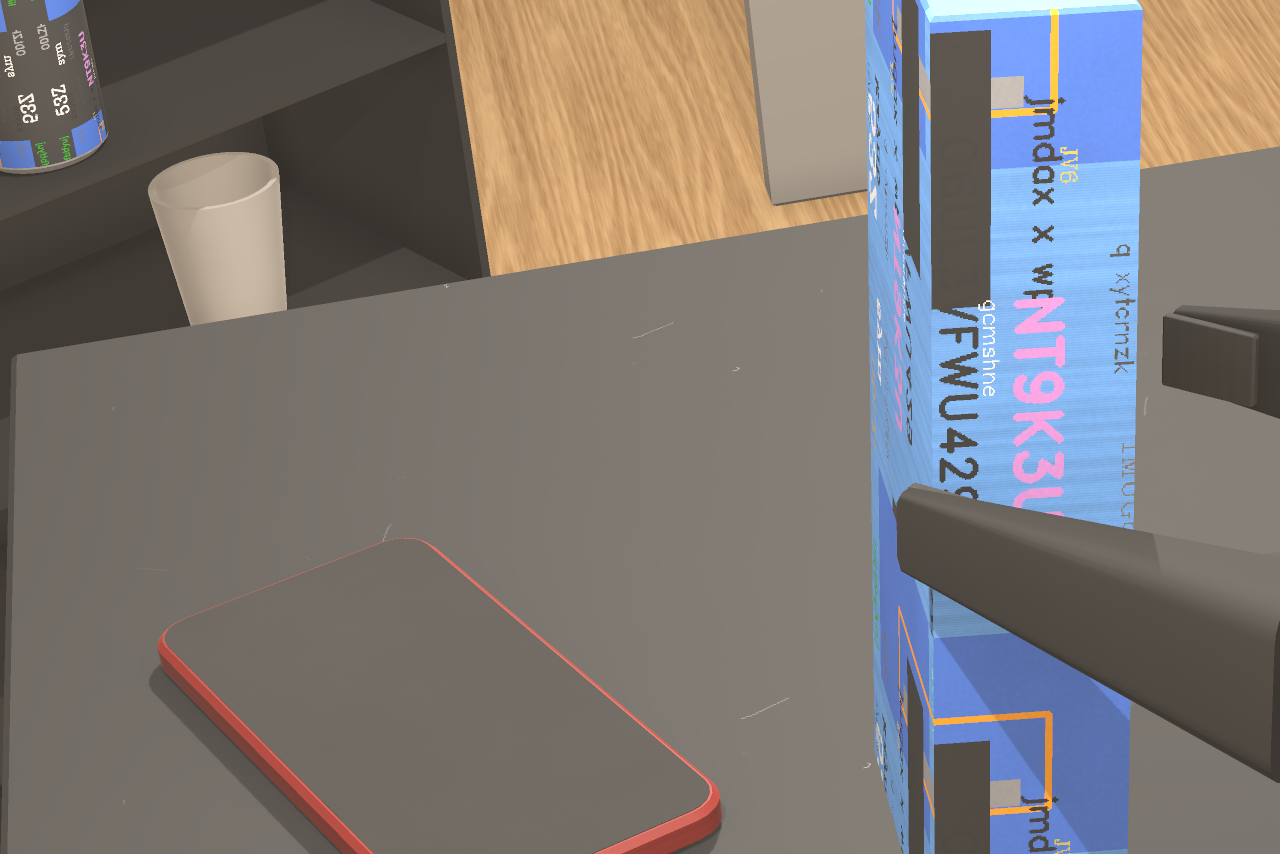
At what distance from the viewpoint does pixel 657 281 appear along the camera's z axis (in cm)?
112.1

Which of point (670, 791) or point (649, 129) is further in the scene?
point (649, 129)

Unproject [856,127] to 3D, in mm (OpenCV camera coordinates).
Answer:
(173, -239, 3195)

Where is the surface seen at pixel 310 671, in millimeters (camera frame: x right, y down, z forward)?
(-78, 58, 944)

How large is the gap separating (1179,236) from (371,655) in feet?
0.940

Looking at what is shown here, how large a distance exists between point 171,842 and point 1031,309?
311 mm

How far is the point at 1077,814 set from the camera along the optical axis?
0.712 m

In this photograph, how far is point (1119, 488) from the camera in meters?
0.685

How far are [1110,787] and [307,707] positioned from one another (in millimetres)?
273

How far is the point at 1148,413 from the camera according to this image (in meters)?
1.022

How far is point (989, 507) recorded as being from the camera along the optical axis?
669mm

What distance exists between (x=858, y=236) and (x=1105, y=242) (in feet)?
1.527

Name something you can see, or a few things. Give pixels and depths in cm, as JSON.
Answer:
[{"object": "phone", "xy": [431, 717], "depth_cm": 92.0}]

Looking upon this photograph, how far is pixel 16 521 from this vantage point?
1.043 meters

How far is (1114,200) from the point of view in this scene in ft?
2.174

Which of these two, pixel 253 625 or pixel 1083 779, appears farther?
pixel 253 625

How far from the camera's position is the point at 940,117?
654 millimetres

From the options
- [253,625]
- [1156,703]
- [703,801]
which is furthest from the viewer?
[253,625]
